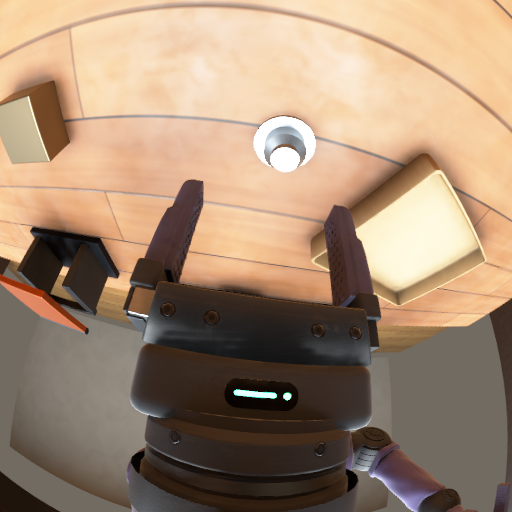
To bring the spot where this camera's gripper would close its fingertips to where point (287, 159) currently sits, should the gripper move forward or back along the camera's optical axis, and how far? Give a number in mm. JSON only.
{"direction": "forward", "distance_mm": 33}

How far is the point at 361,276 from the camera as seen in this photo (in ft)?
0.31

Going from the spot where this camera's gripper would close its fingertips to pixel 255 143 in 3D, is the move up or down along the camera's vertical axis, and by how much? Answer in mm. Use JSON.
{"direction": "up", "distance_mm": 60}

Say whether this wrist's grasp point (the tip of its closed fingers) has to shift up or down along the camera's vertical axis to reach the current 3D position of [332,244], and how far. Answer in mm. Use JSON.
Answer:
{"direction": "down", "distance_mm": 23}

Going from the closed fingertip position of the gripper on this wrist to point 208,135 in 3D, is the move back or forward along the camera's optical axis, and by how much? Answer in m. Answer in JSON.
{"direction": "forward", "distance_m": 0.049}

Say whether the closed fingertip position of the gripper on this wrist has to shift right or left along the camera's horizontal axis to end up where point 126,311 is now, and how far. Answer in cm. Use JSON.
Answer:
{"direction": "left", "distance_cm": 4.9}

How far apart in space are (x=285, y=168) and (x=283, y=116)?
0.131 ft

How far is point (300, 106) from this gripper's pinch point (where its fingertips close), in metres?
0.09

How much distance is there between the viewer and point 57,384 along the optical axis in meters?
2.82

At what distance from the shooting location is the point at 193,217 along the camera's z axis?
0.11 metres

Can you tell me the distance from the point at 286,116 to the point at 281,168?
0.131 feet

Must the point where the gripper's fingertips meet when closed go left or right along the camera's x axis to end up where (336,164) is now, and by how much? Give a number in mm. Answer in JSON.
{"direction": "right", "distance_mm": 62}

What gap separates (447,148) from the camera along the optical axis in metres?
0.15

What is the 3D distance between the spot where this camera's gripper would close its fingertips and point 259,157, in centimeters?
7.9

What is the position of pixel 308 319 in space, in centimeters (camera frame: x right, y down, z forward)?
(1.6, 1.9, 7.0)

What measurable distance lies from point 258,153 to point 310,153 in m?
0.04

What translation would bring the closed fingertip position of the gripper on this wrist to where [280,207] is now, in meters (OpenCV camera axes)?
(0.018, -0.019, 0.107)

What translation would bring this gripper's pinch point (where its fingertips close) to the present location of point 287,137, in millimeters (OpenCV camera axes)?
(16, -54, 27)

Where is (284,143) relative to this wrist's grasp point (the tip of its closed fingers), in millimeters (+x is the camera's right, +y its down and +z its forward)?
(14, -50, 29)

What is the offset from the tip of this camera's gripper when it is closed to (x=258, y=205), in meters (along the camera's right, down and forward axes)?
(-0.004, -0.021, 0.108)
